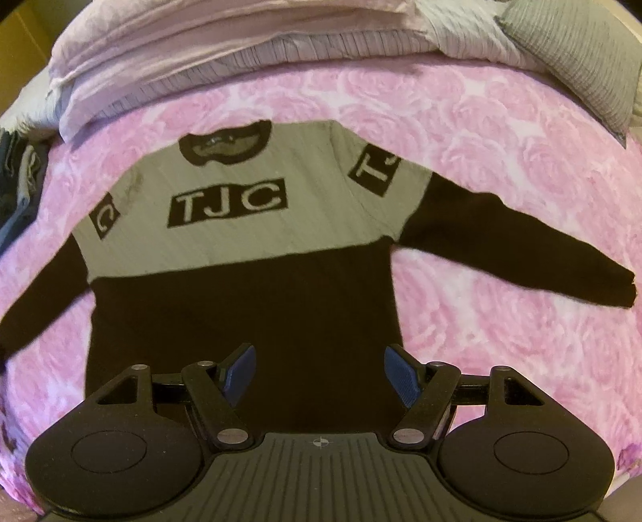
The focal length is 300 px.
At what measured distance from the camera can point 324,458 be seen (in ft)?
0.168

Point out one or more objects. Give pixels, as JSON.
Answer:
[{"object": "grey ribbed pillow", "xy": [578, 60]}, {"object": "grey-and-black sweater", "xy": [240, 257]}, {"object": "pink rose-patterned blanket", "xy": [501, 160]}]

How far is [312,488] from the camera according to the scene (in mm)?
43

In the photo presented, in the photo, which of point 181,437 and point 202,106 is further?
point 202,106

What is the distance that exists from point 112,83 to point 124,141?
0.464ft

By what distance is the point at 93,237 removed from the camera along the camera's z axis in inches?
14.24

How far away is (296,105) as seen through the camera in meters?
0.394

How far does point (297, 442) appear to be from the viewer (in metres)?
0.056

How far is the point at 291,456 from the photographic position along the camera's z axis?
5.2 cm

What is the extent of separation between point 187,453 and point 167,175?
0.421 m

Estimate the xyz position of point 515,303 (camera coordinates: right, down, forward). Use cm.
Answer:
(21.0, 2.5, 24.1)

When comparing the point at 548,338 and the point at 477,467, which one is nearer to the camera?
the point at 477,467

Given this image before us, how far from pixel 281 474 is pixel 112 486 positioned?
33mm

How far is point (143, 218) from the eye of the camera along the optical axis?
358 mm

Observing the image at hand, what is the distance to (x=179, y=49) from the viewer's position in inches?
14.86

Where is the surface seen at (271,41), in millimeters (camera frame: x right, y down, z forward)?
(-63, -414, 382)

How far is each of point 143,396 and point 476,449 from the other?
0.274ft

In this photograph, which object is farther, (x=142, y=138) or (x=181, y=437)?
(x=142, y=138)
